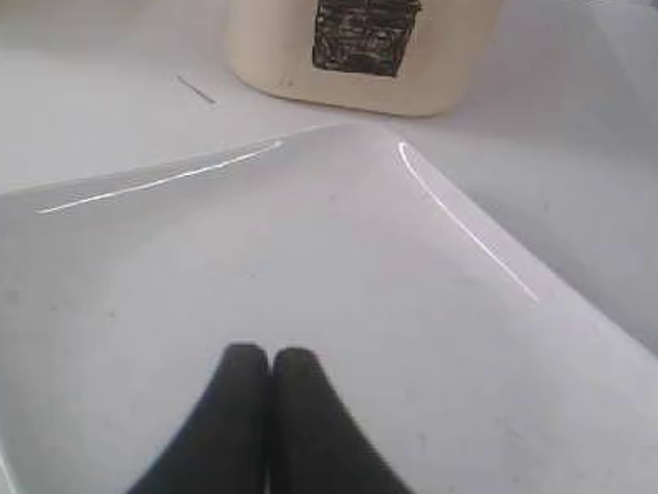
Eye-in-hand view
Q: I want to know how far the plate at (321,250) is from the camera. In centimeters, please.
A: 38.3 centimeters
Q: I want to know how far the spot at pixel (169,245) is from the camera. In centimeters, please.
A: 36.9 centimeters
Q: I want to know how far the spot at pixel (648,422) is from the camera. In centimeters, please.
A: 33.9 centimeters
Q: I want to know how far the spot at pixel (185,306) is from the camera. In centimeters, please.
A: 34.3 centimeters
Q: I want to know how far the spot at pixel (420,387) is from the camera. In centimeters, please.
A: 33.3 centimeters
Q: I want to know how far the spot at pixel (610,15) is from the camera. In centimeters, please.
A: 65.6 centimeters
